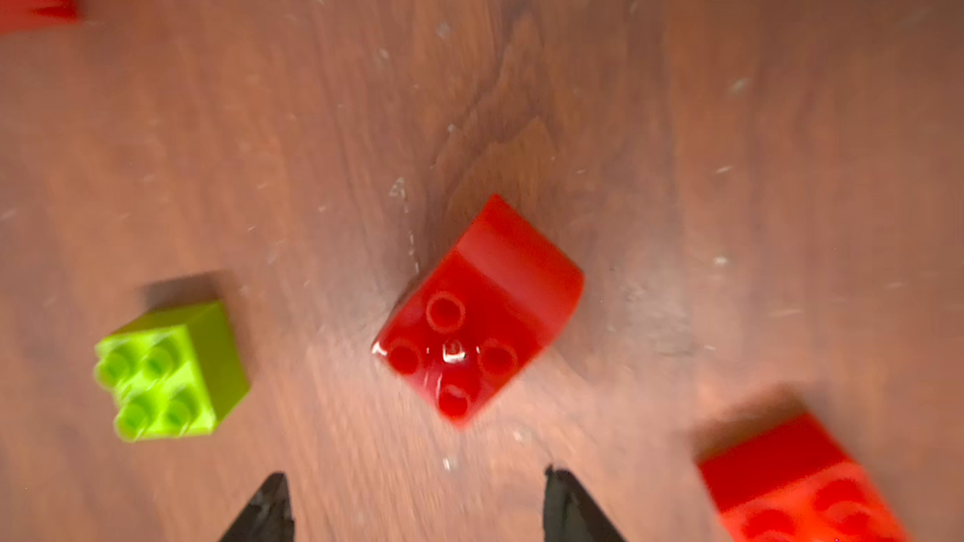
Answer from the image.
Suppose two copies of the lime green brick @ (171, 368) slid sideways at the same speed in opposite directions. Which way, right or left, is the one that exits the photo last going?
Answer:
right
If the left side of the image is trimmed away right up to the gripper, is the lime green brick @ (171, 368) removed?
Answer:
yes
